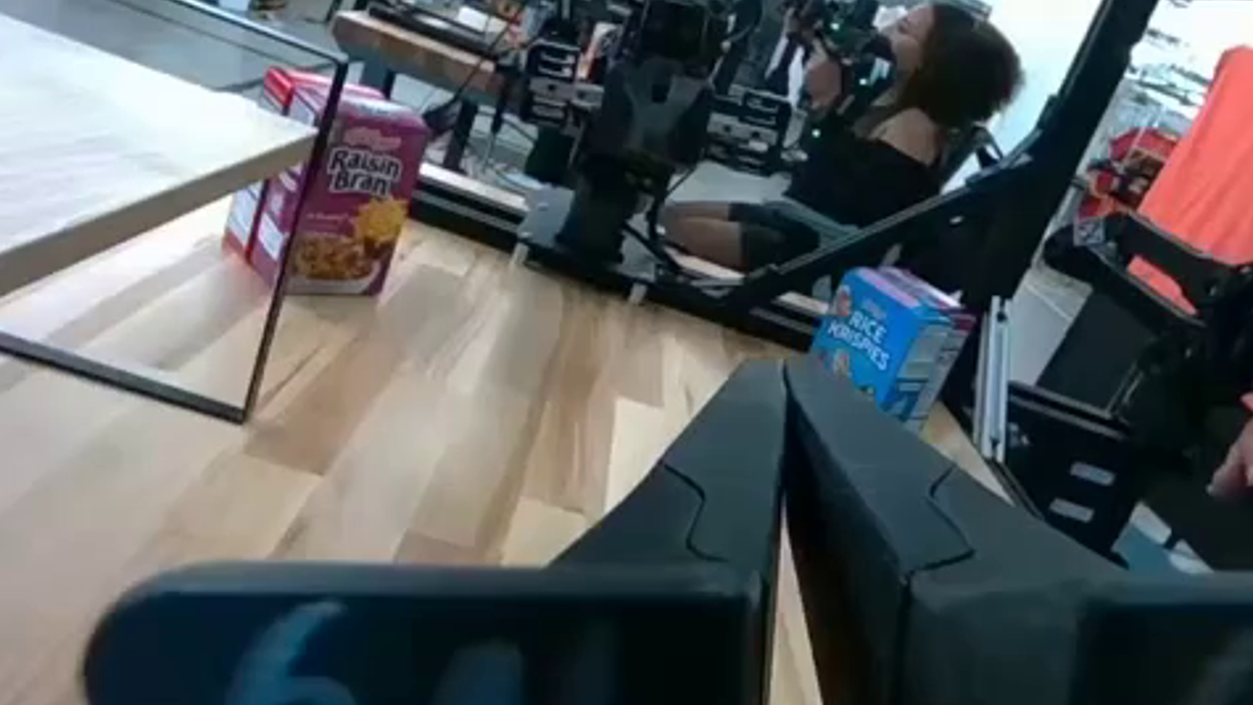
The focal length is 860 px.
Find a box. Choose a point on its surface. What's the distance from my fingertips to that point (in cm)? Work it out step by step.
Where the fingertips would meet: at (791, 400), depth ≈ 11.0 cm
Box: at (898, 326), depth ≈ 57.7 cm
Forward = object depth - fingertip depth = 57.7 - 11.0 = 46.7 cm
Right of the fingertips ≈ 11.5 cm
Down from the fingertips ≈ 3.2 cm
Distance = sqrt(forward^2 + right^2 + down^2) = sqrt(46.7^2 + 11.5^2 + 3.2^2) = 48.2 cm
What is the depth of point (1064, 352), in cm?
361.4
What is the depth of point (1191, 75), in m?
3.72
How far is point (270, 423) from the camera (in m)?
0.41
